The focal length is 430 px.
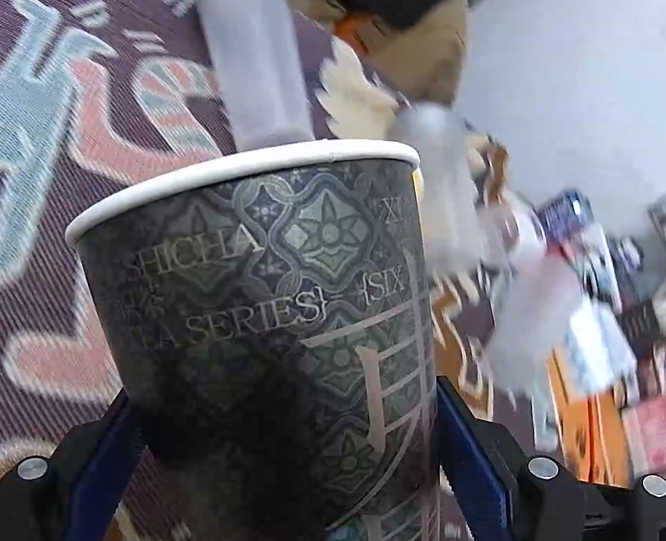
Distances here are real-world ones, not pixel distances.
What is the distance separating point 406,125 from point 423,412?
13.78 inches

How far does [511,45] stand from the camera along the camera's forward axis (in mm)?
1352

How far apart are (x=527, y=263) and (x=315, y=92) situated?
290mm

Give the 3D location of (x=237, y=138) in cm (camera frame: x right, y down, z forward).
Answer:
(-6.3, -8.9, 27.6)

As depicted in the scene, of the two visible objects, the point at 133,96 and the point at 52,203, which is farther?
the point at 133,96

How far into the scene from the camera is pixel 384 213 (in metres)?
0.080

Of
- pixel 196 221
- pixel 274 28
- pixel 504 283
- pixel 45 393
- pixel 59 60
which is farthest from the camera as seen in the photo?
pixel 504 283

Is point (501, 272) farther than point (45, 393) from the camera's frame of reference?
Yes

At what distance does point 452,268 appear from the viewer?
0.378 m

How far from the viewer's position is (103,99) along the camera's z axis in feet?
0.804

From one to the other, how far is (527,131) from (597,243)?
0.631 metres

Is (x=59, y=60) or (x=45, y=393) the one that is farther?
(x=59, y=60)

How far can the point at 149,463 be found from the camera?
168mm

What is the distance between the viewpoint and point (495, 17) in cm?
142.6

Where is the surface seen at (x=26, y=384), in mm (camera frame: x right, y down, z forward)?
(-132, 51, 148)

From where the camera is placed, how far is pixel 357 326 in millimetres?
78

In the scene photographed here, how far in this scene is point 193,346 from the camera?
73mm

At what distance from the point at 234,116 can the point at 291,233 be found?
239mm

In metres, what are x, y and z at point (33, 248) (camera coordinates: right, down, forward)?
(-0.148, -0.011, 0.177)

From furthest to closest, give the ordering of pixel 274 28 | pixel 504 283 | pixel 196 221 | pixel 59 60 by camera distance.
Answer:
1. pixel 504 283
2. pixel 274 28
3. pixel 59 60
4. pixel 196 221

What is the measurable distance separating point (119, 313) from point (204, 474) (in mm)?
39

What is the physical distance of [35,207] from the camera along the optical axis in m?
0.185

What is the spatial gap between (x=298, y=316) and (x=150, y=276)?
27mm
